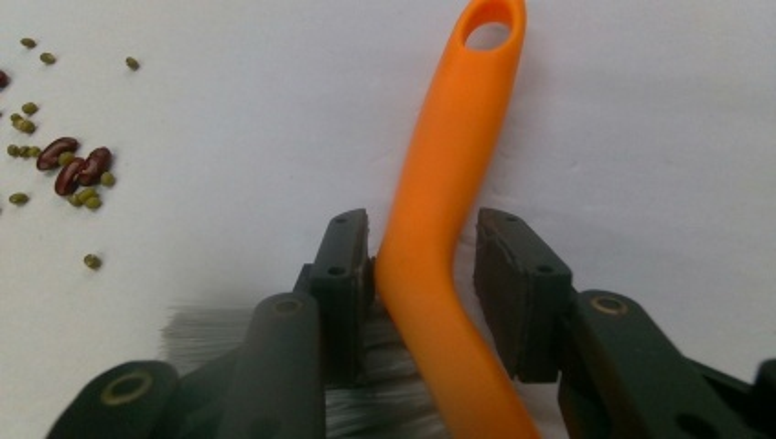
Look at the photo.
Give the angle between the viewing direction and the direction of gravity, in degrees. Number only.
25

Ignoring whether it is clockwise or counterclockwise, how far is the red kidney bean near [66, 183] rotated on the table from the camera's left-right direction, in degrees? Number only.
81

